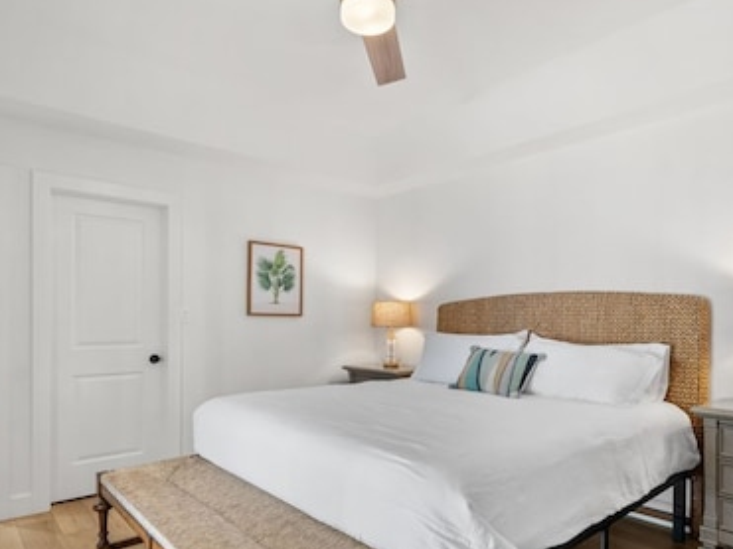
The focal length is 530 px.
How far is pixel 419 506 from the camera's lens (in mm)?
1591

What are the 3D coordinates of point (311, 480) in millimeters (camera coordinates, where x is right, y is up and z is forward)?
(-206, -790, 1976)

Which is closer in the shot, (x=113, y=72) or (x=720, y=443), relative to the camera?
(x=720, y=443)

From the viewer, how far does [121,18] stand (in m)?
2.96

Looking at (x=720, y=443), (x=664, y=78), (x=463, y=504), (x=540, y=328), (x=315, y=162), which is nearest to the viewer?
(x=463, y=504)

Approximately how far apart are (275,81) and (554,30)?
179 cm

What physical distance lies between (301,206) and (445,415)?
9.11 feet

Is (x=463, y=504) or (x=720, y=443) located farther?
(x=720, y=443)

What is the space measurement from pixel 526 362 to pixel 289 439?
1657mm

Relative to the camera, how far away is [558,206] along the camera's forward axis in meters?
3.73

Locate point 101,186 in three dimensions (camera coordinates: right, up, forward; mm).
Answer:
(-1733, 560, 3679)

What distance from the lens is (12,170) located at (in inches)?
133

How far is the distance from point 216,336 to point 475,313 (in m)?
2.04

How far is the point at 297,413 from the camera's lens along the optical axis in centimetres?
244

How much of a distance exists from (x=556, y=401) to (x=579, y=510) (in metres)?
0.97

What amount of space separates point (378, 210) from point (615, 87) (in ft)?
8.52

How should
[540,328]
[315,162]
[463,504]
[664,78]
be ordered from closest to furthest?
1. [463,504]
2. [664,78]
3. [540,328]
4. [315,162]

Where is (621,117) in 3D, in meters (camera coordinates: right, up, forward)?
(1.54, 0.93, 3.20)

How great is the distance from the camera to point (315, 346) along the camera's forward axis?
15.7ft

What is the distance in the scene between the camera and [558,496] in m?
1.84

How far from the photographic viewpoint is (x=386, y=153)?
15.4 ft

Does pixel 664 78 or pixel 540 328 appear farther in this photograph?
pixel 540 328

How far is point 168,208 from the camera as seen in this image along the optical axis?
398 centimetres
